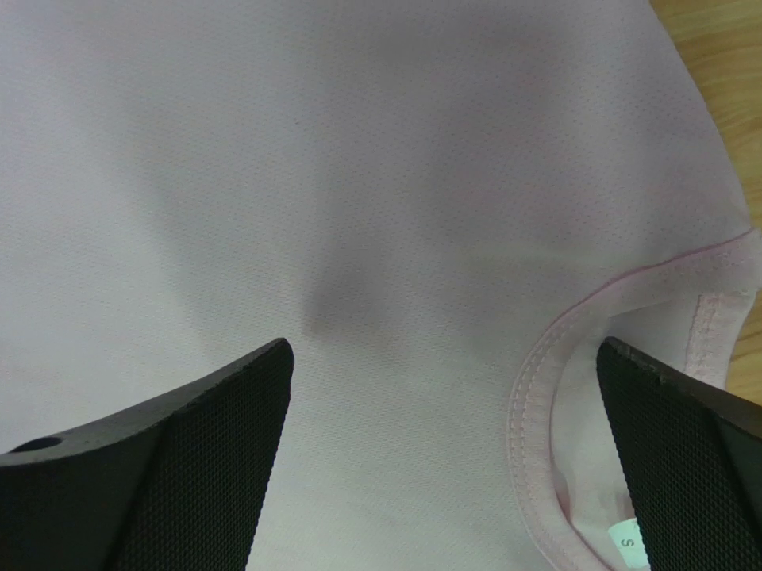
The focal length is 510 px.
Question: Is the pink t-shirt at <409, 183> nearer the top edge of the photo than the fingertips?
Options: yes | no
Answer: yes

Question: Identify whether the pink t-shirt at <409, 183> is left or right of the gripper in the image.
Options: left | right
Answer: left

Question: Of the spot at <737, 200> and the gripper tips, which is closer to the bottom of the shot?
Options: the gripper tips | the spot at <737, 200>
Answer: the gripper tips

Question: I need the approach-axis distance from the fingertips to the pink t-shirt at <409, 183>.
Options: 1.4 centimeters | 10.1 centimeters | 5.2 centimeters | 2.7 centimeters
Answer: 2.7 centimeters

